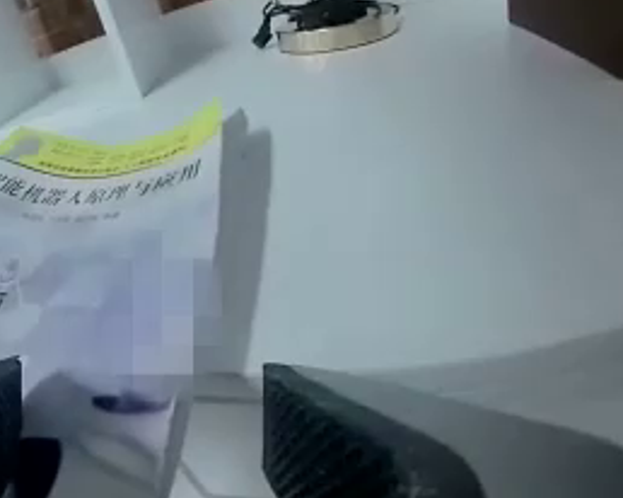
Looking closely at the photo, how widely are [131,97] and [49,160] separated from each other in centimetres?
21.9

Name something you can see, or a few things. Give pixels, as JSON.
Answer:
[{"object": "brown box", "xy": [616, 1]}]

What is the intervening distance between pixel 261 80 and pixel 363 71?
9.9cm

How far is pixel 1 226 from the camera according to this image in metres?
0.15

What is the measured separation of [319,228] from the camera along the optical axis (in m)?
0.17

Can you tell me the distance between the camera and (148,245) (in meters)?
0.15

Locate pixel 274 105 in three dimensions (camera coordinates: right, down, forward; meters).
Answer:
(-0.025, -0.118, 0.295)

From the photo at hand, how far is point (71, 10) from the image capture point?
50.9 cm

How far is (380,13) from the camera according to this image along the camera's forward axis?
409 mm

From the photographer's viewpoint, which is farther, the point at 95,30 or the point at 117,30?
the point at 95,30

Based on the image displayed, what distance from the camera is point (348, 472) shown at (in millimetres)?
72

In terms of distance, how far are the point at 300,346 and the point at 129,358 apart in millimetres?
55

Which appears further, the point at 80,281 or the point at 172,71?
the point at 172,71

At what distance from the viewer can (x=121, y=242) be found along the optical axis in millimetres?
149

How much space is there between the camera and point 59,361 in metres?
0.10

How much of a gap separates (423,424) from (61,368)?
10.3cm

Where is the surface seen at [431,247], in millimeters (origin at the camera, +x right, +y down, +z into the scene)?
(48, 0, 161)

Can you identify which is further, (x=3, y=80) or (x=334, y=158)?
(x=3, y=80)
